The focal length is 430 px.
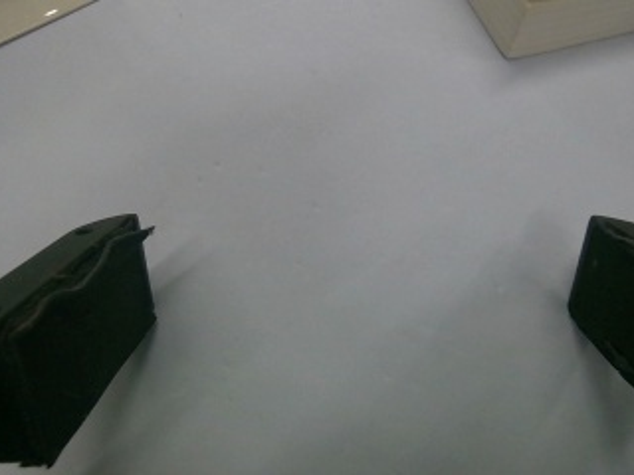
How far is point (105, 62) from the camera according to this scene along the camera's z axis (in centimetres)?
12.6

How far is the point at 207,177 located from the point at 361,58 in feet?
0.187

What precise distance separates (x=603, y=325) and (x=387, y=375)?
4.2 cm

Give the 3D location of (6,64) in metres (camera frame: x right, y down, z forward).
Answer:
(-0.090, -0.050, 0.126)

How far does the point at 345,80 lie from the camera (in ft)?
0.398

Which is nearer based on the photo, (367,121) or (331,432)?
(331,432)

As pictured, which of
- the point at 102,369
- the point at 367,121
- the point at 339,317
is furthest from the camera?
the point at 367,121

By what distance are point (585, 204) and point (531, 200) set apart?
13 mm

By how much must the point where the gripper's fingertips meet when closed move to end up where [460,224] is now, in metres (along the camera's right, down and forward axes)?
(0.021, -0.005, -0.008)

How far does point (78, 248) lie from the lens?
0.072 metres

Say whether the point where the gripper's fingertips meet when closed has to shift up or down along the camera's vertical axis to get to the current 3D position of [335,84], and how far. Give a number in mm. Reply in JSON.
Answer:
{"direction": "up", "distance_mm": 45}

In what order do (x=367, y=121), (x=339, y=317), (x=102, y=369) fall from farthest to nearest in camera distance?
1. (x=367, y=121)
2. (x=339, y=317)
3. (x=102, y=369)

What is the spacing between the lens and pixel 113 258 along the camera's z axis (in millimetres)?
74

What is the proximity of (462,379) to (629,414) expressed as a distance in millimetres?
35

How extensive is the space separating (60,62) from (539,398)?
0.153 meters

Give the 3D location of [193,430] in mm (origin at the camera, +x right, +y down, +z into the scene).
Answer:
(-25, 39, 87)

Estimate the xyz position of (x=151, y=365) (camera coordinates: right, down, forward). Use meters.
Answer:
(-0.035, 0.027, 0.092)

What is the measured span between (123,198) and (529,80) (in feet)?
0.379

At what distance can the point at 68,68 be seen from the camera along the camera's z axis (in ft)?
0.411

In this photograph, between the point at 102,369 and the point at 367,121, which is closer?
the point at 102,369

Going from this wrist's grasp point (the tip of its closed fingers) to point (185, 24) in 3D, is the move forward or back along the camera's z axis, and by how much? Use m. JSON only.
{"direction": "forward", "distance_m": 0.020}

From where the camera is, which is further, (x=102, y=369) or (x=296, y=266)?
(x=296, y=266)

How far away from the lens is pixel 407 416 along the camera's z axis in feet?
0.286

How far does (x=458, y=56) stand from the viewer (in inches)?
4.89

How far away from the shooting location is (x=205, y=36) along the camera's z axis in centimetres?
12.9

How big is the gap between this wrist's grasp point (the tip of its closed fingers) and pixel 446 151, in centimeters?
3.2

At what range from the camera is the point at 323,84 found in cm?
12.1
